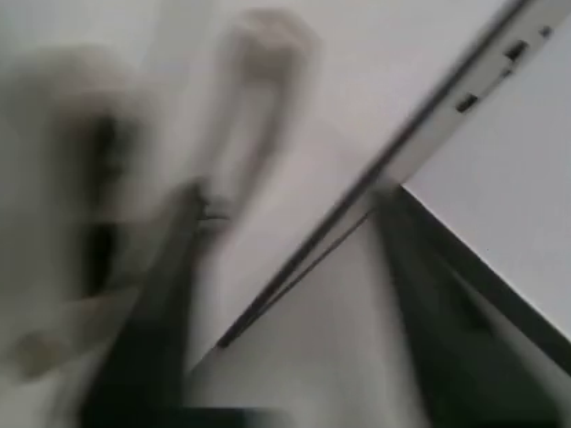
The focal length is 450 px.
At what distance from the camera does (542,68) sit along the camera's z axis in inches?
32.99

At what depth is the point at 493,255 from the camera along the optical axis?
1.047m

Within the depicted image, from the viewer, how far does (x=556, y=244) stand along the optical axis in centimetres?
96.6

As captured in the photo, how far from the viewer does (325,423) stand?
78.3 cm

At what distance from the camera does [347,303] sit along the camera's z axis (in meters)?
0.914

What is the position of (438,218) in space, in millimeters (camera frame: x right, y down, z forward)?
(357, 10, 1075)

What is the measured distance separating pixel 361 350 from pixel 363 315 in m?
0.072

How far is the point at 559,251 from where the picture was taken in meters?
0.970

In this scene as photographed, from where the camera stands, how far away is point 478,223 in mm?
1034

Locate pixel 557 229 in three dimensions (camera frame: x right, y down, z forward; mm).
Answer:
(562, 31, 954)

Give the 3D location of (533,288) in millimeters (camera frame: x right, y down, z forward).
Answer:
(551, 166, 1026)

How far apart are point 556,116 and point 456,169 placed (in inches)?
8.38

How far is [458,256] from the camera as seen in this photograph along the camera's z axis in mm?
1084

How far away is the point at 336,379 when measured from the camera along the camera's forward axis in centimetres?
83.5
